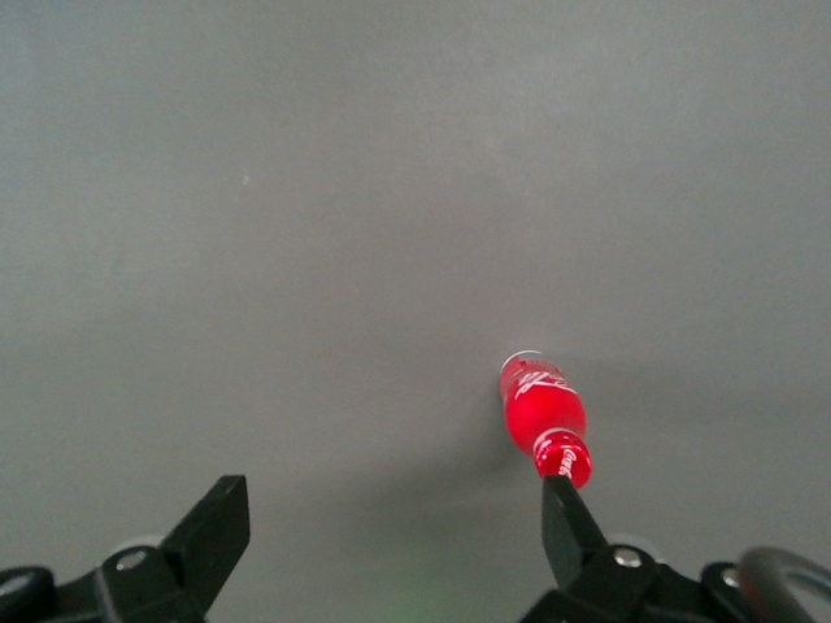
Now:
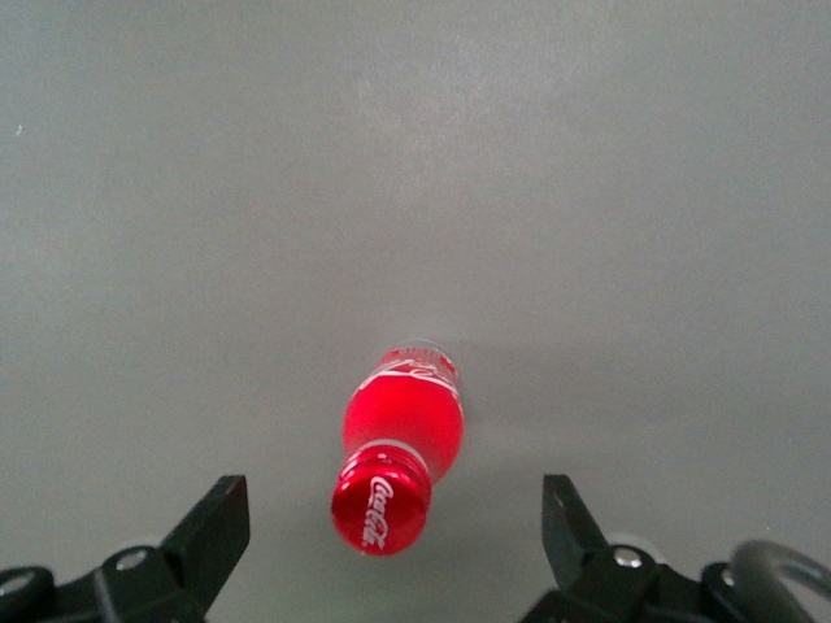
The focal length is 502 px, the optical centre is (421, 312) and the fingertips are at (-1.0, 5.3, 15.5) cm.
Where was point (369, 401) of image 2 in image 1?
[531, 405]
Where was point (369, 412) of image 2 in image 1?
[534, 412]
